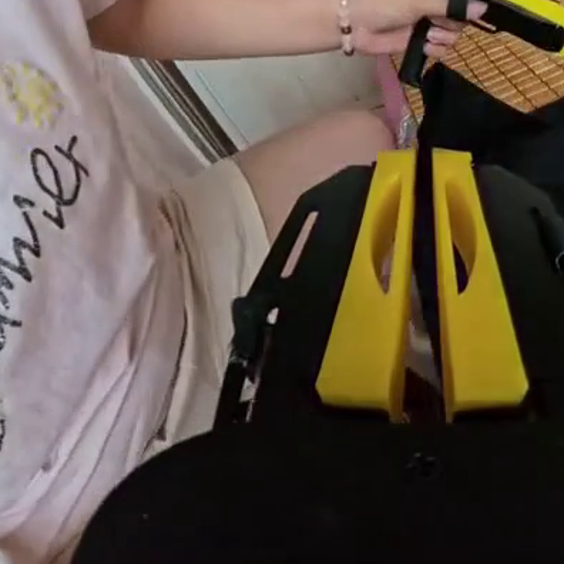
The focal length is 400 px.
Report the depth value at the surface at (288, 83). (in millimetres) 1474 millimeters
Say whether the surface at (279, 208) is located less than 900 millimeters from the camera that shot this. Yes
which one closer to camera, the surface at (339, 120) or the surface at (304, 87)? The surface at (339, 120)
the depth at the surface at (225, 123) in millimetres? 1685 millimeters
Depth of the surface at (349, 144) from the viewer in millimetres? 493 millimeters
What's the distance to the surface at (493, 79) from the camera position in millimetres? 495 millimeters
